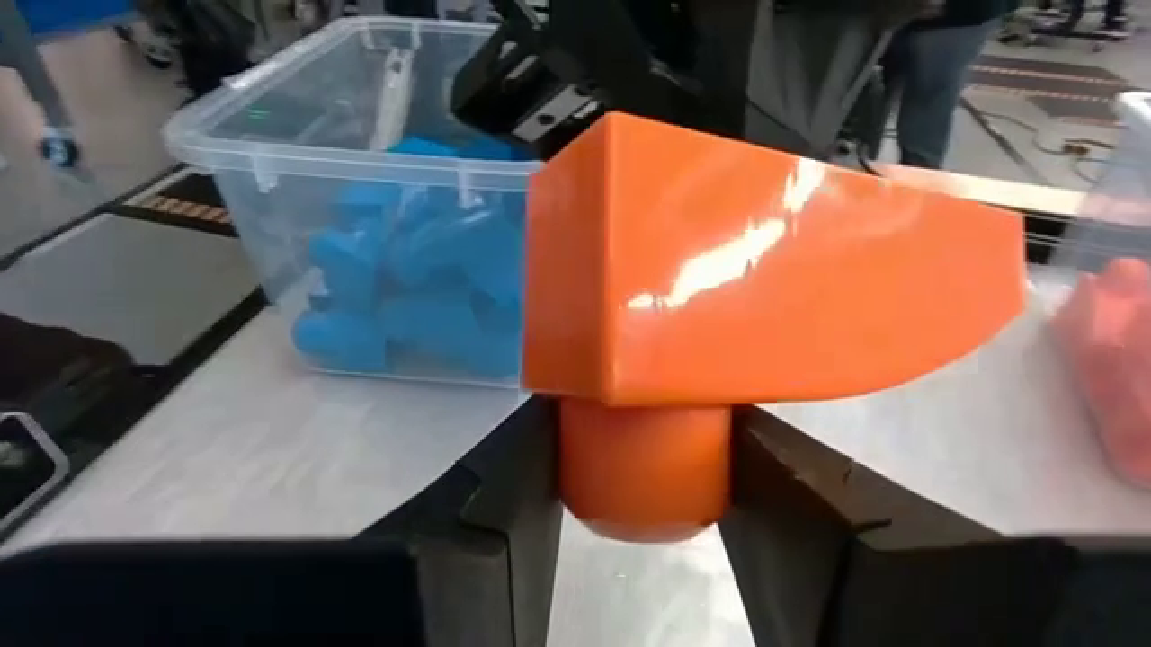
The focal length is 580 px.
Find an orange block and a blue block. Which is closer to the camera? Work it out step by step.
Orange block: at (752, 275), depth: about 8.0 cm
Blue block: at (337, 338), depth: about 33.0 cm
Depths: 8.0 < 33.0
Closer: orange block
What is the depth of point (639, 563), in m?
0.270
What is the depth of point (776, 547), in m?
0.074
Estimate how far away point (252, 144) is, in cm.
24.6
